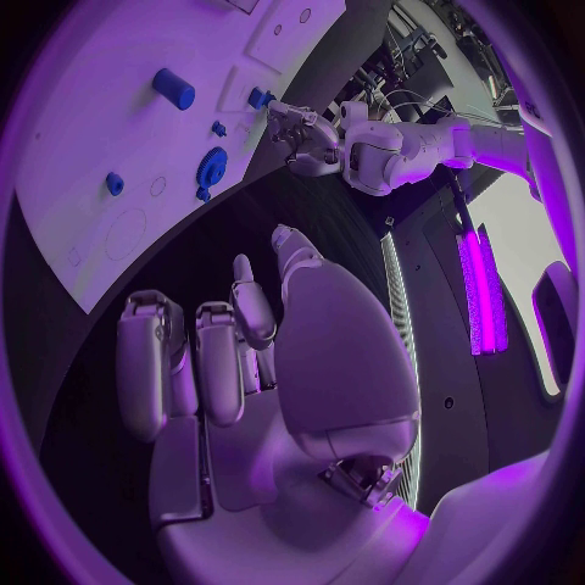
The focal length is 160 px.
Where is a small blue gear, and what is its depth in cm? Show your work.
Pixel: (212, 170)
Edges: (198, 197), (222, 149)
Size in pixels = √((222 - 198)² + (197 - 149)²) = 54 px
Physical size ≈ 7.8 cm
Distance from the camera = focal length · physical size / size in pixels = 160 · 7.8 / 54 = 23.1 cm
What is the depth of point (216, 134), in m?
0.182
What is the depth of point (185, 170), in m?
0.179
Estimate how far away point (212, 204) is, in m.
0.350
